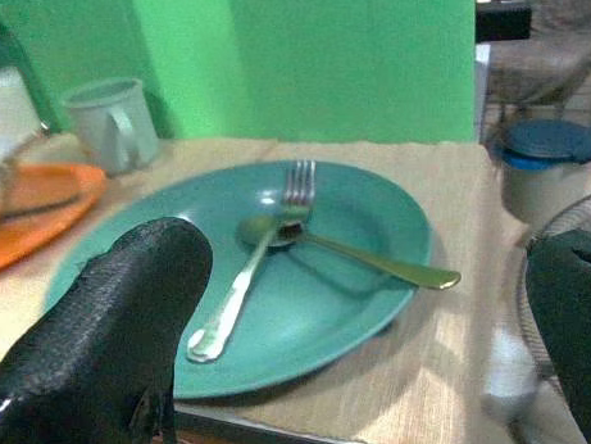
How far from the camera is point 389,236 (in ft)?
1.101

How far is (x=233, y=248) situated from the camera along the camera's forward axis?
378mm

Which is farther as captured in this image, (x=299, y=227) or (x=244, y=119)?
(x=244, y=119)

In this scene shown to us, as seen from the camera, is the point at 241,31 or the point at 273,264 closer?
the point at 273,264

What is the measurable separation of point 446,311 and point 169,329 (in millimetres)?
244

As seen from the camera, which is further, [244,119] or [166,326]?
[244,119]

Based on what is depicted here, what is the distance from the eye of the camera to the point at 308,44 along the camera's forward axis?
488 mm

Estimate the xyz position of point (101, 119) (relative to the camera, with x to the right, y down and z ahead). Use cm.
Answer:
(-18.6, -9.8, 51.1)

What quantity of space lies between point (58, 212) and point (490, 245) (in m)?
0.368

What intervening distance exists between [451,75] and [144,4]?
1.036 feet

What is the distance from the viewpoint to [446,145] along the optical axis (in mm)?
482

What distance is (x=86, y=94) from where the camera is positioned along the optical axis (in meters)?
0.561

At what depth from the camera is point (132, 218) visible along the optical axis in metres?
0.393

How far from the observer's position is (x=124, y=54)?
1.888 feet

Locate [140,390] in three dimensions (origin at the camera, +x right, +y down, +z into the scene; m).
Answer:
(-0.022, 0.024, 0.075)

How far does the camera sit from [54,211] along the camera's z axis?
1.571 feet

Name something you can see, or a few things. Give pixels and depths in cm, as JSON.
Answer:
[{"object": "green-handled spoon", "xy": [414, 273], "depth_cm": 27.5}, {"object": "silver fork", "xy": [250, 270], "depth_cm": 34.1}, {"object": "orange plate", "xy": [28, 225], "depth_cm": 46.5}]

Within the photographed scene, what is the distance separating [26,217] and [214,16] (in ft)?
0.839
